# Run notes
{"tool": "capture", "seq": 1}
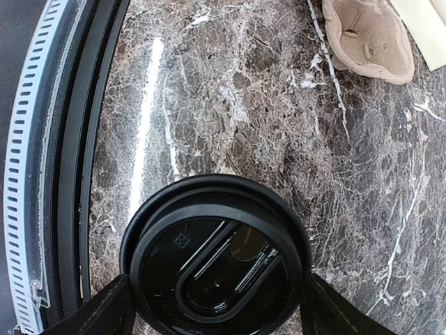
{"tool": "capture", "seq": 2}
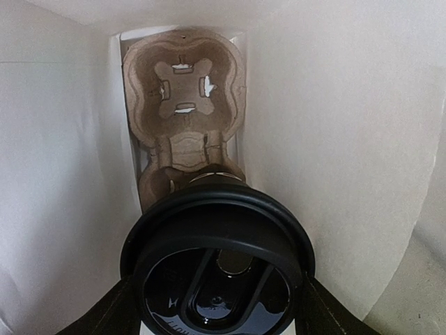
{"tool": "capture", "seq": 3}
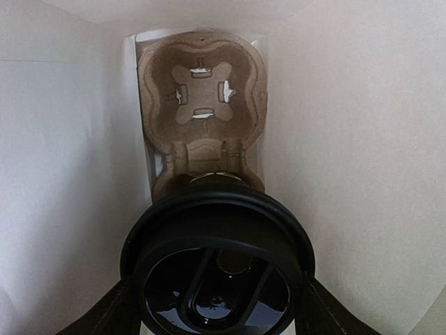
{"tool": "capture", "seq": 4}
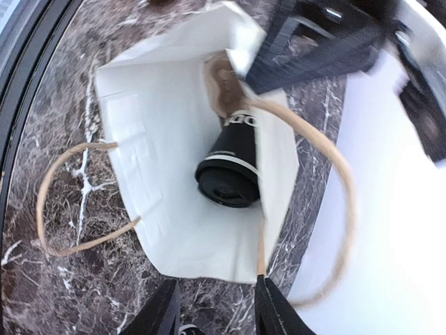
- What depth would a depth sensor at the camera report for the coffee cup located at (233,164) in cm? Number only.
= 27.9
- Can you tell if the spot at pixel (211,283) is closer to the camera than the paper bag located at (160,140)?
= Nope
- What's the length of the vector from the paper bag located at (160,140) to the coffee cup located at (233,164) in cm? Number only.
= 8.9
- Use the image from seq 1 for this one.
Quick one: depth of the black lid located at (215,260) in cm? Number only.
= 8.5
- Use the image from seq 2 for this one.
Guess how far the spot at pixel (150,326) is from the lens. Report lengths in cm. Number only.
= 8.5
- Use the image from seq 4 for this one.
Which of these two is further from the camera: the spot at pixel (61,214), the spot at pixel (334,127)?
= spot at pixel (334,127)
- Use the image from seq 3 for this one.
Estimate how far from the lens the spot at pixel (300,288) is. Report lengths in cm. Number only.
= 8.1
